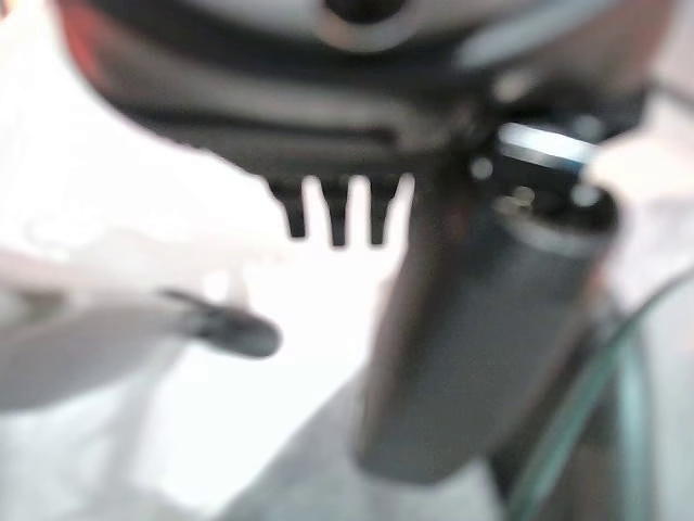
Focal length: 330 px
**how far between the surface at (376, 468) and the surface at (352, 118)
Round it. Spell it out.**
Three inches

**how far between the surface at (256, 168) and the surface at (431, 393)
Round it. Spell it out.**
Two inches

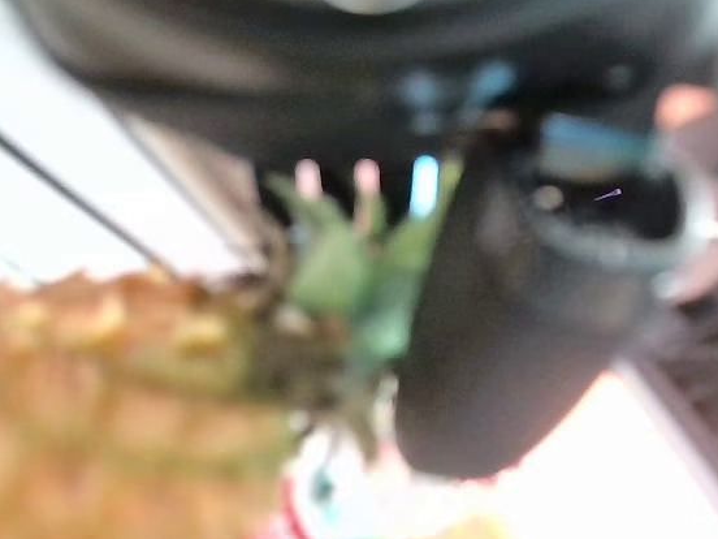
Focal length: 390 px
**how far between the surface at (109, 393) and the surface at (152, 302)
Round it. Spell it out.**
One inch

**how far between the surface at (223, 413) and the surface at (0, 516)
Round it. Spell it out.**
Two inches

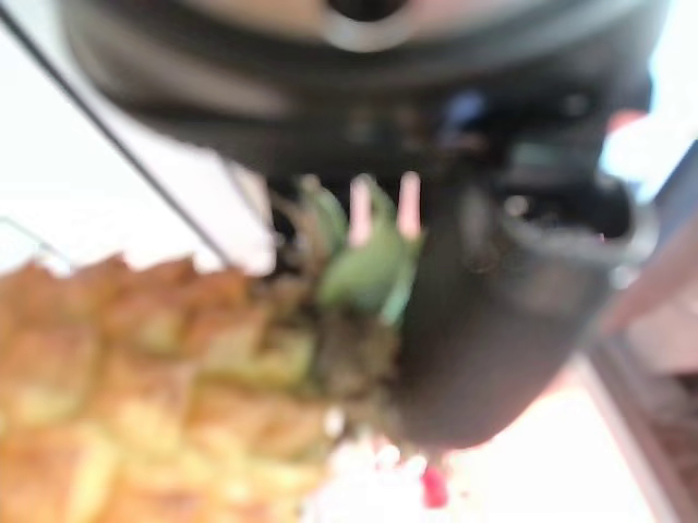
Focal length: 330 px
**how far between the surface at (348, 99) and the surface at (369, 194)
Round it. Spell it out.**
One inch

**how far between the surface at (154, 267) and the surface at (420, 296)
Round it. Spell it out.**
Two inches

